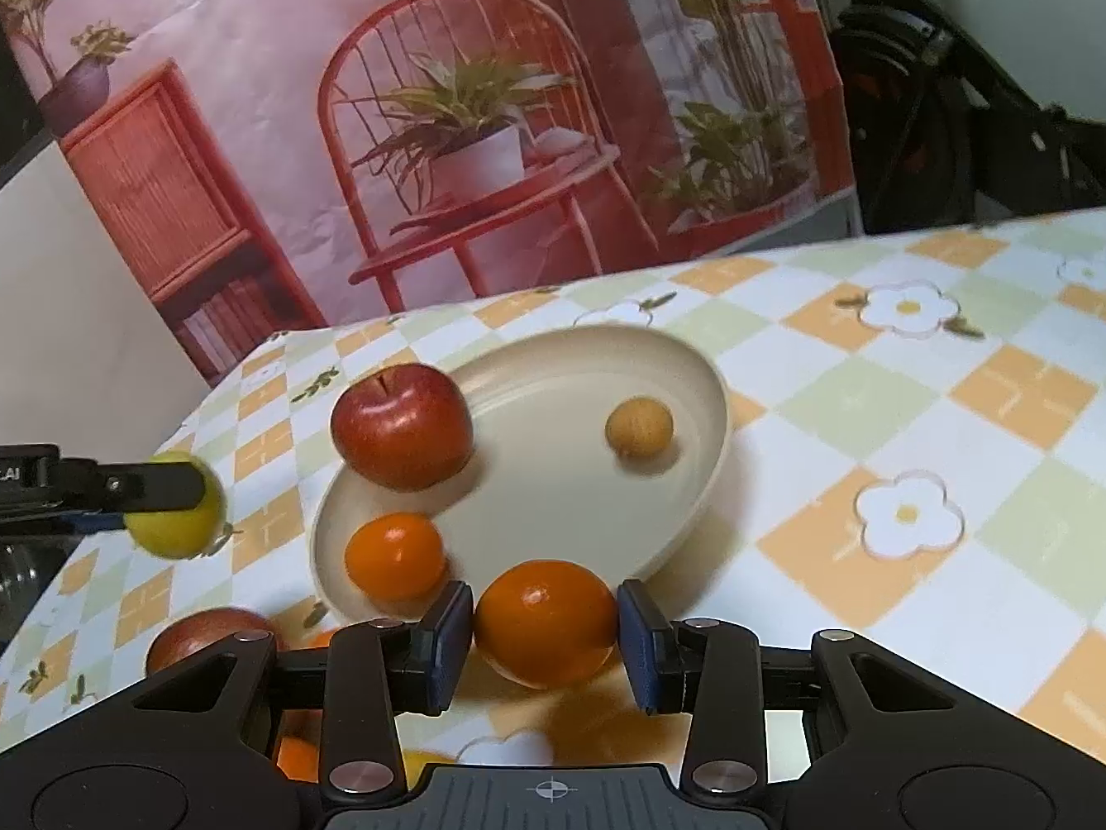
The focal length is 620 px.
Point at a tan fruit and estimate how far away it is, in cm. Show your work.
Location: (640, 428)
Endpoints: (606, 427), (673, 427)
Size in pixels = 673 - 606 = 67 px
True size ≈ 2.8 cm
Distance from the camera = focal length * true size / size in pixels = 620 * 2.8 / 67 = 25.9 cm
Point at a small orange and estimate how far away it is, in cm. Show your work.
Location: (396, 556)
Endpoints: (393, 514), (397, 600)
Size in pixels = sqrt((397 - 393)^2 + (600 - 514)^2) = 86 px
True size ≈ 3.5 cm
Distance from the camera = focal length * true size / size in pixels = 620 * 3.5 / 86 = 25.2 cm
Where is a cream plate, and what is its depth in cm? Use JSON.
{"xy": [681, 370], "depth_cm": 27.9}
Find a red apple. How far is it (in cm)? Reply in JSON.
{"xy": [402, 426], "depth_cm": 27.5}
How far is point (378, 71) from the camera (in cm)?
73.0
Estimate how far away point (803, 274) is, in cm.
34.5
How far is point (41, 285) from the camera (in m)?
0.903
